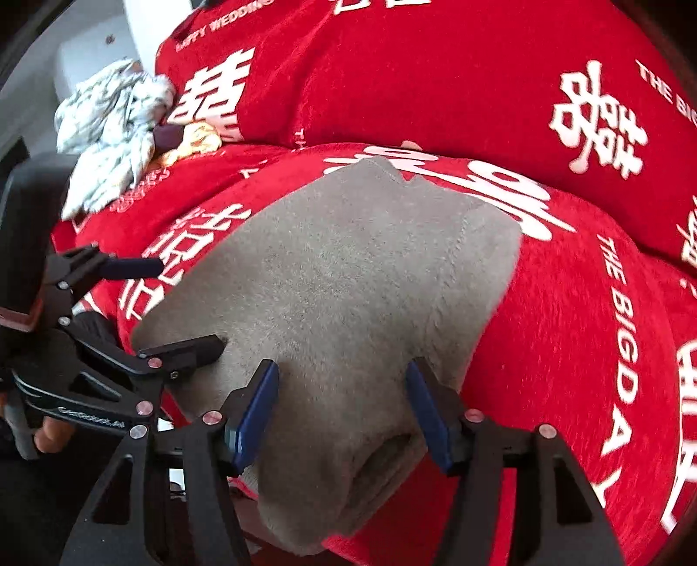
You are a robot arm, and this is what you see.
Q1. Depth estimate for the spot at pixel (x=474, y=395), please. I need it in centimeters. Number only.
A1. 14.2

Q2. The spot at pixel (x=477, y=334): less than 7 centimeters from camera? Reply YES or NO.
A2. NO.

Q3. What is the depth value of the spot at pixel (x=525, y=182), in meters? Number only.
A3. 0.319

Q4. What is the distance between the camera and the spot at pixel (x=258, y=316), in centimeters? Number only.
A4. 14.8

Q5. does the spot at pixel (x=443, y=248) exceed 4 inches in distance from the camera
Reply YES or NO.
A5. YES.

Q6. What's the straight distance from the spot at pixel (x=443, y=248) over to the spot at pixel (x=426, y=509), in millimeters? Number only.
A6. 156

